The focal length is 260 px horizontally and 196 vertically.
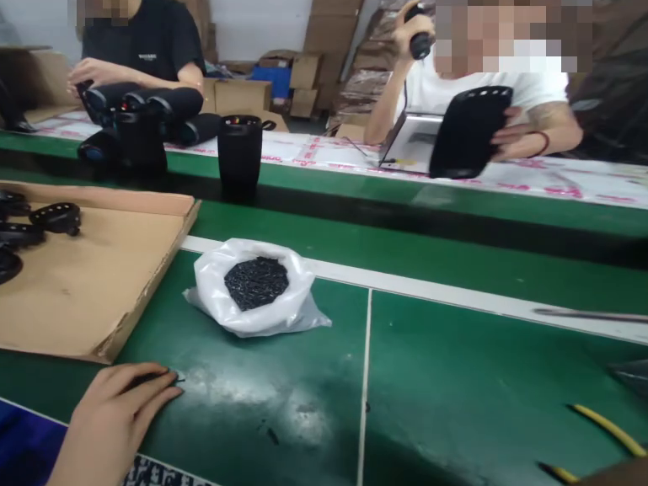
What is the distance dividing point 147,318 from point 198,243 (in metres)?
0.18

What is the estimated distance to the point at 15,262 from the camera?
261 millimetres

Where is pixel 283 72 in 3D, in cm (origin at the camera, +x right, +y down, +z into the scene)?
(-44.4, -233.2, 288.9)

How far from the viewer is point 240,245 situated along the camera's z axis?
0.31 m

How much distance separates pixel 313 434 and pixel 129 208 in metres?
0.46

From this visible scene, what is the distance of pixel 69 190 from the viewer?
358 millimetres

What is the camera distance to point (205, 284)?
246mm

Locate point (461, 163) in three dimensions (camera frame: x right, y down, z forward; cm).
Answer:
(22.0, -17.7, 56.7)

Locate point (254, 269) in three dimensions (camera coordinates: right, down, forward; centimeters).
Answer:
(-8.3, 4.3, 30.9)

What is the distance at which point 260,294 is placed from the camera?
280 mm

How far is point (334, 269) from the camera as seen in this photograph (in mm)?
411

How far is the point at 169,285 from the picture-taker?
1.046ft

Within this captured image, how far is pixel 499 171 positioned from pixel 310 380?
2.796 feet

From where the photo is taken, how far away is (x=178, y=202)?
38.4cm

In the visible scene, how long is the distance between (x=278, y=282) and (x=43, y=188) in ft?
1.58

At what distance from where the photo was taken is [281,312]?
252mm

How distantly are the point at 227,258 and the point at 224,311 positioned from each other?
0.276 feet
